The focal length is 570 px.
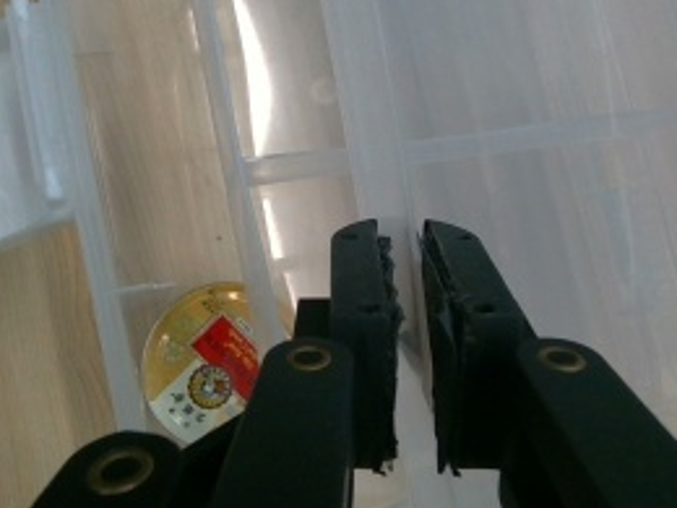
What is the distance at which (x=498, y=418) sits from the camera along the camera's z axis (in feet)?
0.256

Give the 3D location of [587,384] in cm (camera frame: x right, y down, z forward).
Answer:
(2.9, 1.5, 6.5)

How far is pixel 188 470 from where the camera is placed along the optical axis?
60mm

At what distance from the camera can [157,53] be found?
0.899ft

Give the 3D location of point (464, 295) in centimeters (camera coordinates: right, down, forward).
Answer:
(1.8, 0.6, 8.1)

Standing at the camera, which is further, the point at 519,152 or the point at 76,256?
the point at 76,256

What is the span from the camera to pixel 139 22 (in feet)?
0.895

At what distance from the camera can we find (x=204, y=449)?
0.213ft

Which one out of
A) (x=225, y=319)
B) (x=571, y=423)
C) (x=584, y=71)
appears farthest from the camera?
(x=225, y=319)

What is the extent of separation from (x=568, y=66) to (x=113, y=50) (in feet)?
0.670

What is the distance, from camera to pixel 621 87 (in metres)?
0.198

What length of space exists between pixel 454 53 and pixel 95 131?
169 millimetres

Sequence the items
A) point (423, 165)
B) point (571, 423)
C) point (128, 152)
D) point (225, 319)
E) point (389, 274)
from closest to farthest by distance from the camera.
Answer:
1. point (571, 423)
2. point (389, 274)
3. point (423, 165)
4. point (225, 319)
5. point (128, 152)

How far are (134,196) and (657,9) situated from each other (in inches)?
9.07

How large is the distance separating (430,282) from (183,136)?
8.18 inches

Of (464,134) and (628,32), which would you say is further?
(628,32)

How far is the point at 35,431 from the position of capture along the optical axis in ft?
0.776

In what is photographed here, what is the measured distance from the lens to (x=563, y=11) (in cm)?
19.4

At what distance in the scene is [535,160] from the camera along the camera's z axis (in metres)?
0.187

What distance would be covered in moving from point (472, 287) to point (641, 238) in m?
0.144

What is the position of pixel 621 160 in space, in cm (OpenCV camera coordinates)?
(10.0, -3.3, 19.6)

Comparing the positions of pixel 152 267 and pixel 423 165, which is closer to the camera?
pixel 423 165

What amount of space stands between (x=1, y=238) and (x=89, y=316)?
75 millimetres
